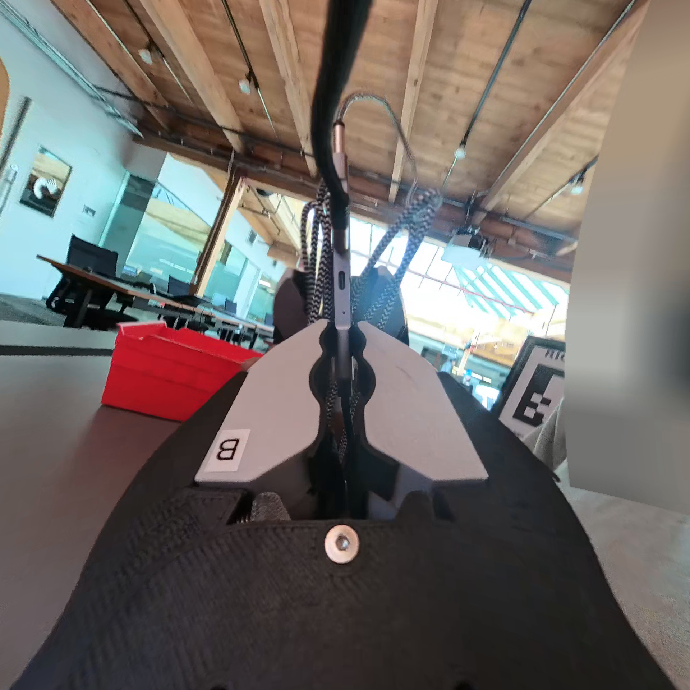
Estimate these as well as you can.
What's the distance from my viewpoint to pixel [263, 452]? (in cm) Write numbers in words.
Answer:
Seven centimetres.
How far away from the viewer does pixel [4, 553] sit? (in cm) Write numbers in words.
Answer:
Sixteen centimetres.
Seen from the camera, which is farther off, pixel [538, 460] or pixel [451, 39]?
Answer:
Pixel [451, 39].
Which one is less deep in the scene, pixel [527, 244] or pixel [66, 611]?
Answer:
Pixel [66, 611].
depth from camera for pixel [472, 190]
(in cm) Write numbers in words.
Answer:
Three hundred eighty centimetres.
